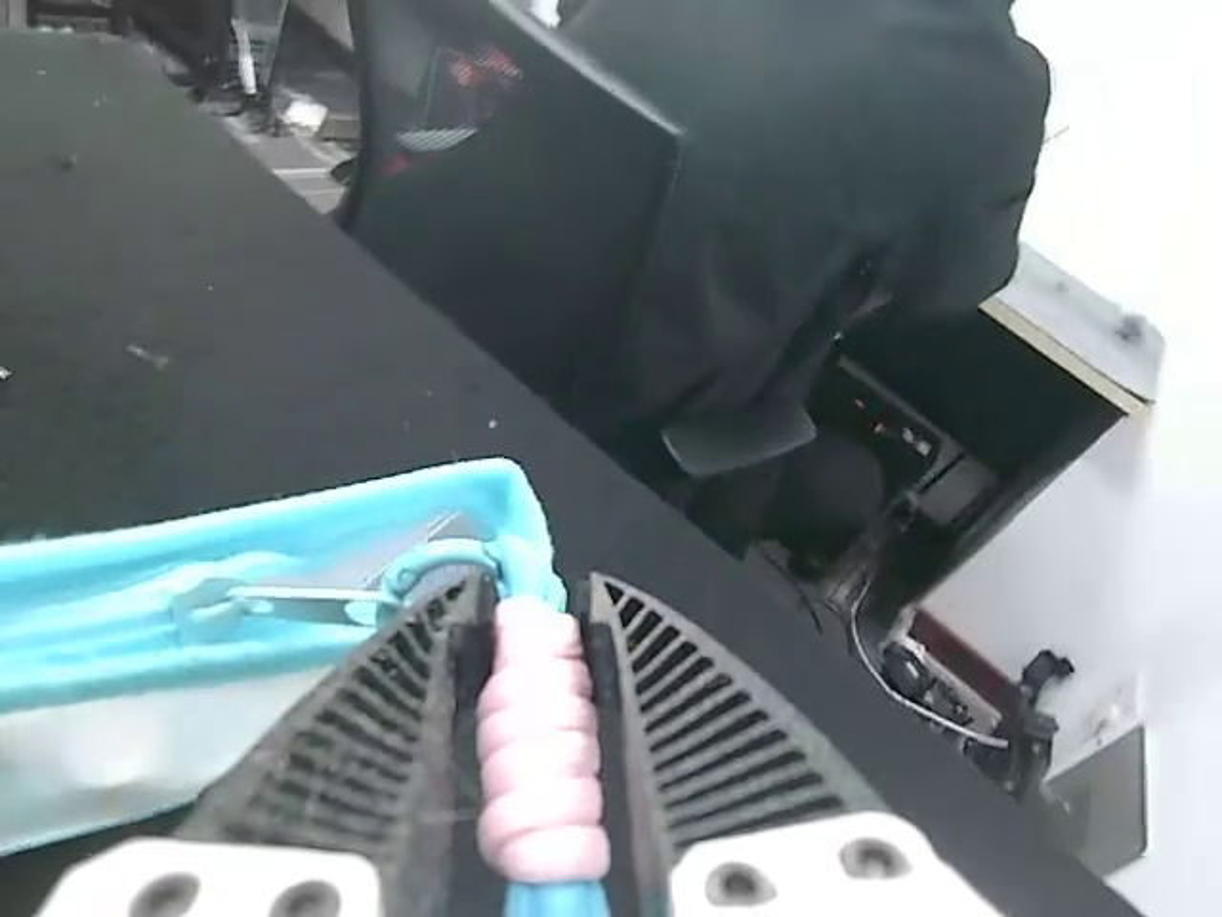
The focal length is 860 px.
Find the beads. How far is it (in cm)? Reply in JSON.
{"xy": [535, 736], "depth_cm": 11.3}
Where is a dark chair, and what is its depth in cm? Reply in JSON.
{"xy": [516, 191], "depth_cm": 67.1}
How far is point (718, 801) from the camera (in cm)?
8.5
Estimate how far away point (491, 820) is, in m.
0.107
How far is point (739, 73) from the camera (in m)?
0.650
